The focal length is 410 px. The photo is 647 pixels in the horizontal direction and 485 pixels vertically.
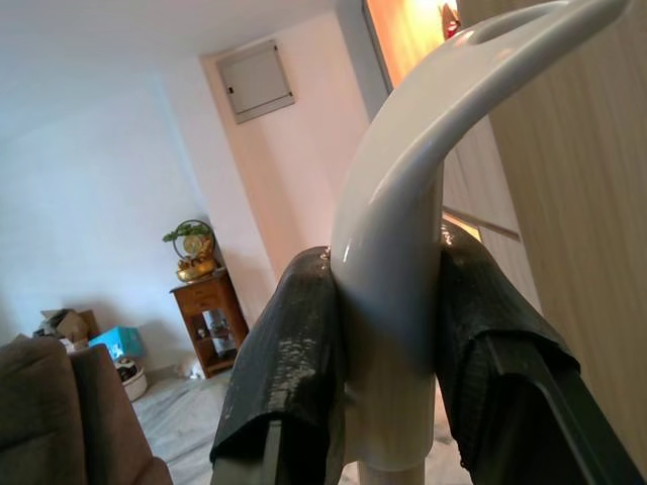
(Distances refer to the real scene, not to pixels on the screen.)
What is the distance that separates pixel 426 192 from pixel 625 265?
1.015 metres

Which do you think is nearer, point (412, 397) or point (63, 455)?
point (412, 397)

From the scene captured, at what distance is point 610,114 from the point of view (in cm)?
82.7

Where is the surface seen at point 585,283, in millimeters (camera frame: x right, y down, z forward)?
(565, 103, 875)

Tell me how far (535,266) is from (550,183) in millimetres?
179

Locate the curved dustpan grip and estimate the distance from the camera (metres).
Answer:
[404,263], 0.068 metres

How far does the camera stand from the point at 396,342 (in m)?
0.075

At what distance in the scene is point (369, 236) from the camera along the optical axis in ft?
0.219

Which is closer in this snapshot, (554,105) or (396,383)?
(396,383)

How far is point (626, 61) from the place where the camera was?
814 millimetres

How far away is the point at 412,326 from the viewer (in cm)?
7.4

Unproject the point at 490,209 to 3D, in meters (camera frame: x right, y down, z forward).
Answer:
(0.431, -0.068, 1.051)

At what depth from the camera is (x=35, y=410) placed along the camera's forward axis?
86.5cm

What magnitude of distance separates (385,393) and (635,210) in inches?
39.18

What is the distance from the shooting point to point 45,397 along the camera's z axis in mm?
880

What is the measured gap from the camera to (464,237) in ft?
0.257

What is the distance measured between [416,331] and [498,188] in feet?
3.047
